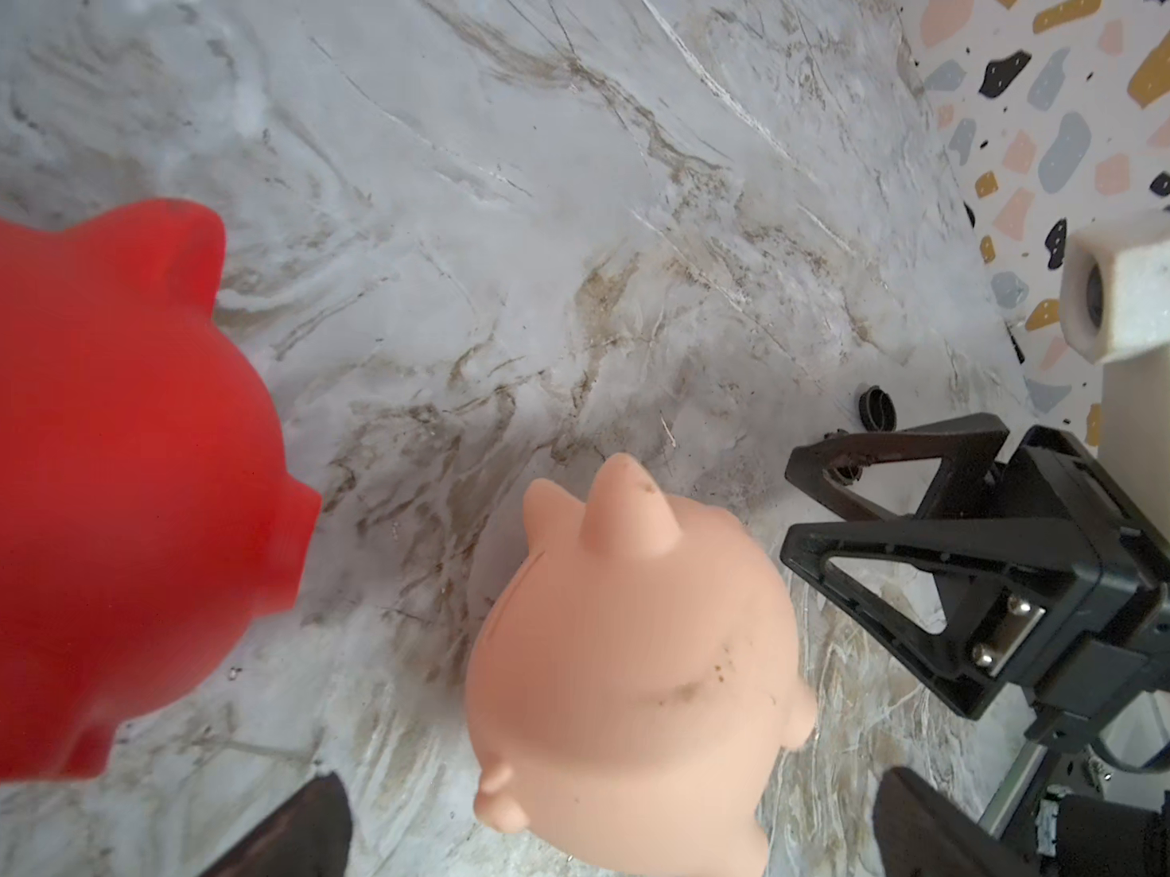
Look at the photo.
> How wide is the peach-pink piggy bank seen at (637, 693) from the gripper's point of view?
It measures about 10.1 centimeters.
